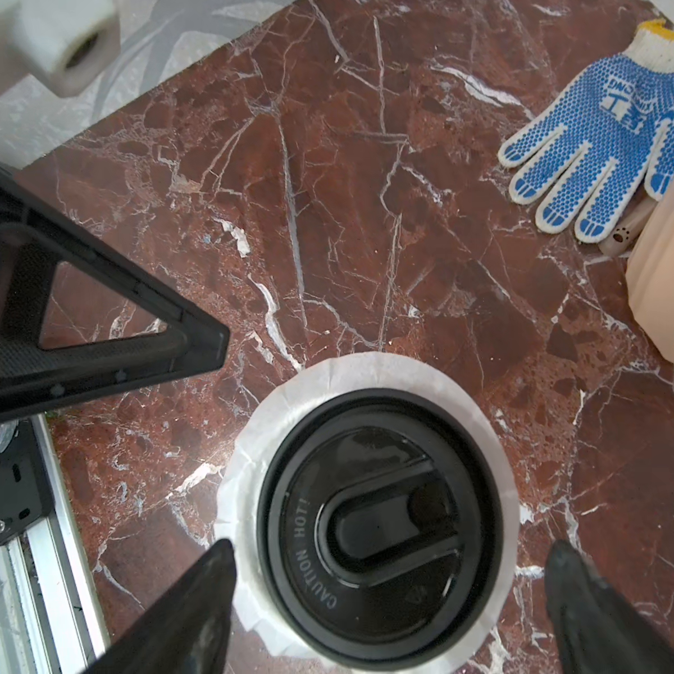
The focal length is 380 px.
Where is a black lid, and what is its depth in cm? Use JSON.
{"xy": [379, 515], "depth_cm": 12.8}
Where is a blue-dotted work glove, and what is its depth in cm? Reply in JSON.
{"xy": [622, 122], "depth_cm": 35.0}
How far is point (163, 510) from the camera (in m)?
0.325
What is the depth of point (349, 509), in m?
0.128
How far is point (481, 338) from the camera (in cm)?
32.6
